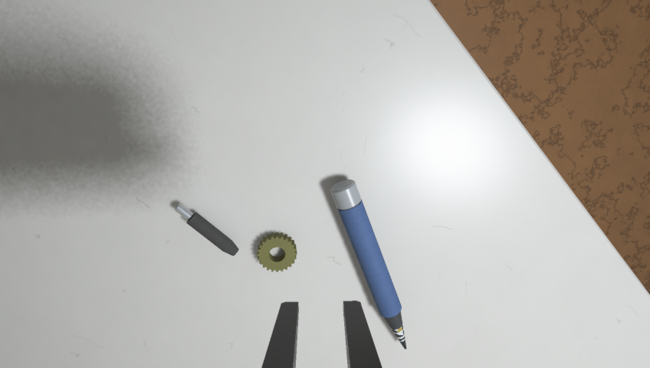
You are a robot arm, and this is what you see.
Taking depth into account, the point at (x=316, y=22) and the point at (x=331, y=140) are 0.067 m apart.
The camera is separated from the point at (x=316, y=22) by 0.207 m.
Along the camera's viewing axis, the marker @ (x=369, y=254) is 0.236 m out.
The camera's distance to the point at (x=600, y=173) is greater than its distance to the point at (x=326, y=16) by 0.786 m.
